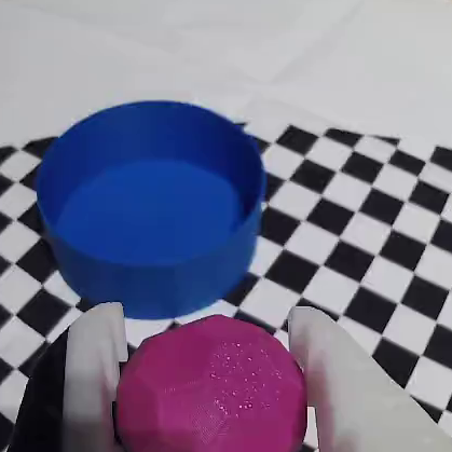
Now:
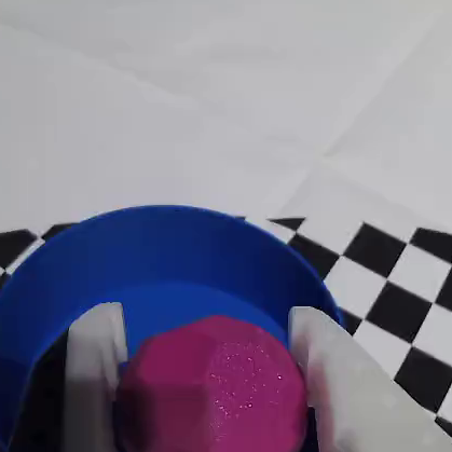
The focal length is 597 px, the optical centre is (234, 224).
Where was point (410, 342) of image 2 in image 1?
[322, 195]
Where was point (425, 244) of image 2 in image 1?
[338, 138]
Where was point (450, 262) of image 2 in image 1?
[352, 149]
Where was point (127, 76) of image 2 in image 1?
[127, 42]
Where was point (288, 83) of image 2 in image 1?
[243, 43]
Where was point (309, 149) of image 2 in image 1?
[256, 84]
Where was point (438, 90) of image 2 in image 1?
[357, 43]
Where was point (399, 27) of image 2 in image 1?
[332, 1]
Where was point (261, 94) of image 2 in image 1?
[224, 50]
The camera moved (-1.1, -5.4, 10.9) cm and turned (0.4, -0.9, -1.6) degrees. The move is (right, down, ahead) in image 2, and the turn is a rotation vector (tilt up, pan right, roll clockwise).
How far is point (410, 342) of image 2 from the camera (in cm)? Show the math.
Match in image 1: (322, 195)
Lens distortion: too large to triangulate
Depth by eye ≈ 19.8 cm
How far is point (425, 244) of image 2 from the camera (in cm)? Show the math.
Match in image 1: (338, 138)
Lens distortion: too large to triangulate
Depth by eye ≈ 22.8 cm
